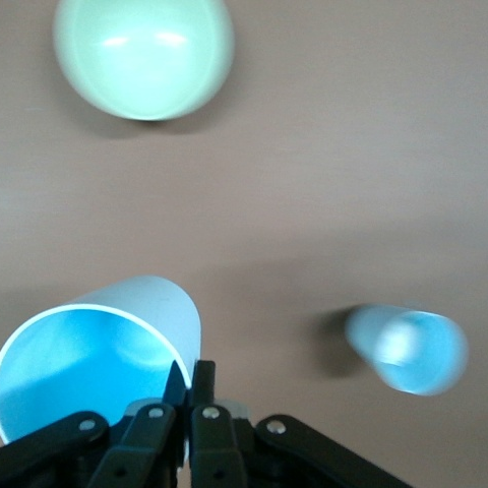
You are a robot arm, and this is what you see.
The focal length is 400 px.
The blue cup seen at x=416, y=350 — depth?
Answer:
The distance between the lens and the blue cup seen at x=416, y=350 is 386 millimeters.
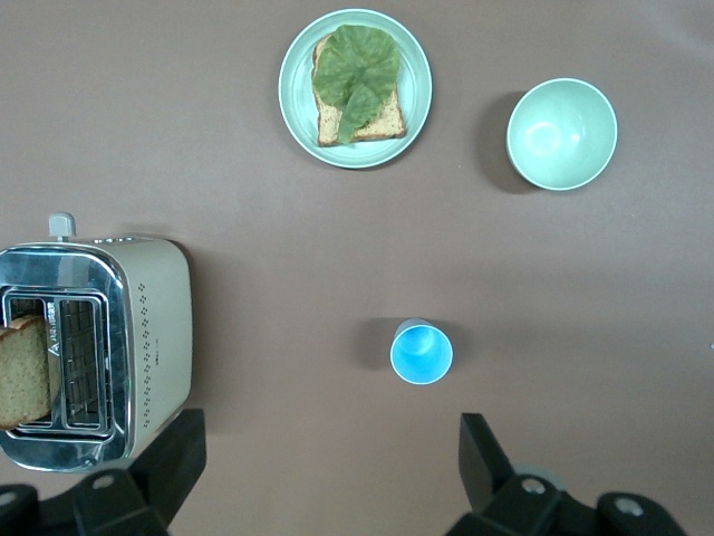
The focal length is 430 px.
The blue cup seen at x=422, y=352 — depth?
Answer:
The distance between the lens and the blue cup seen at x=422, y=352 is 611 millimeters.
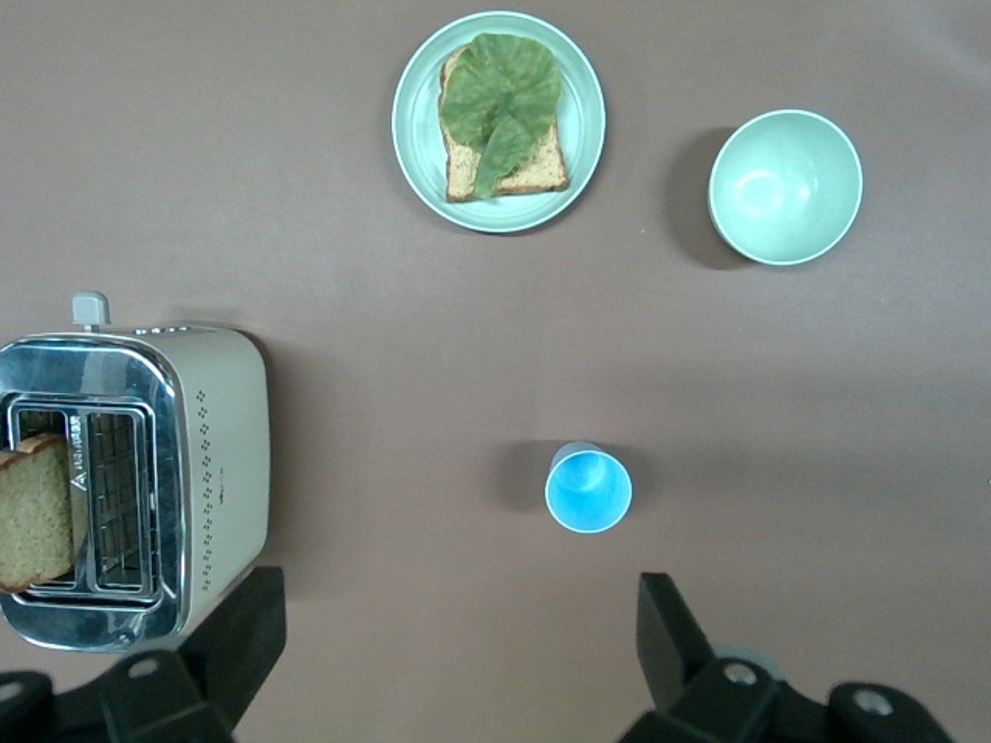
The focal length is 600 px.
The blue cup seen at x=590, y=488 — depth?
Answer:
The distance between the lens and the blue cup seen at x=590, y=488 is 609 millimeters.
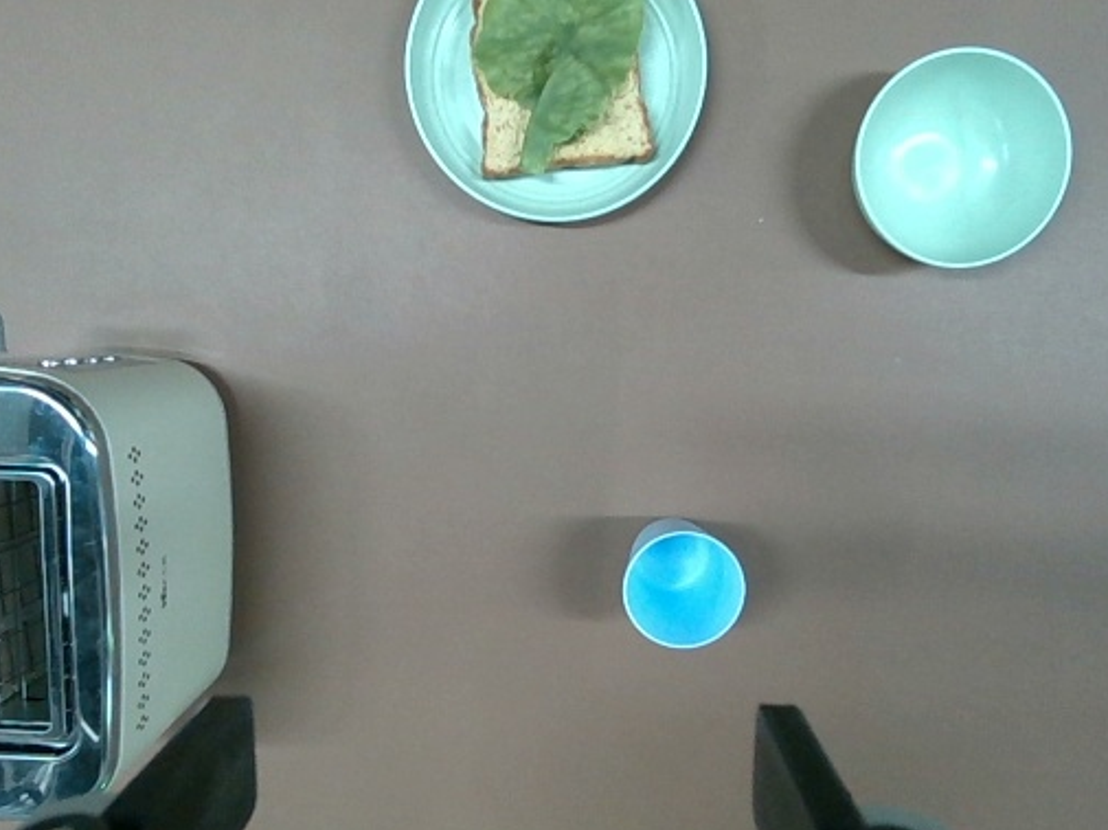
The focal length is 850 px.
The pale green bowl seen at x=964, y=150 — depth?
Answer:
The distance between the lens and the pale green bowl seen at x=964, y=150 is 570 millimeters.
